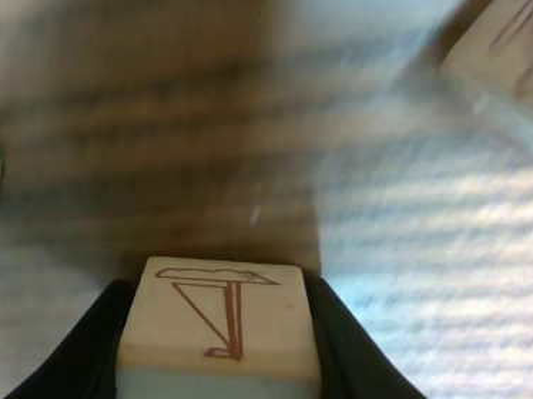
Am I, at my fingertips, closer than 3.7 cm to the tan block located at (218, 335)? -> yep
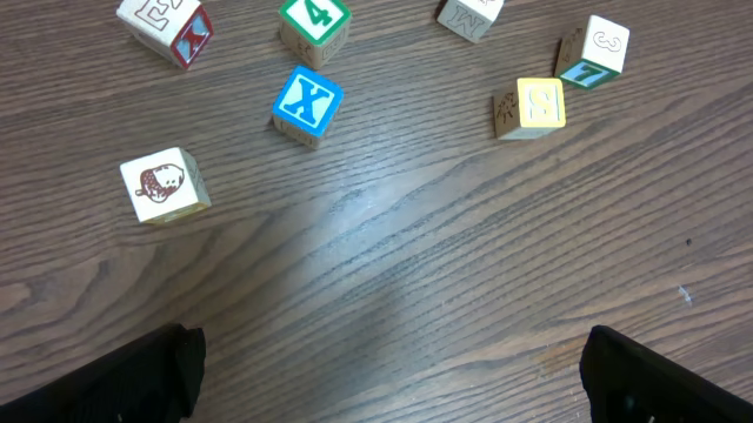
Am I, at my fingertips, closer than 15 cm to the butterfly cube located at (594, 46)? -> nope
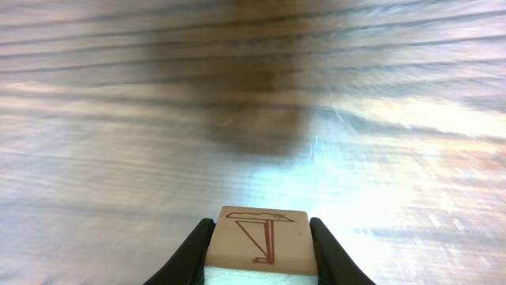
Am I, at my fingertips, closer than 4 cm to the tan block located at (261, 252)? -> yep
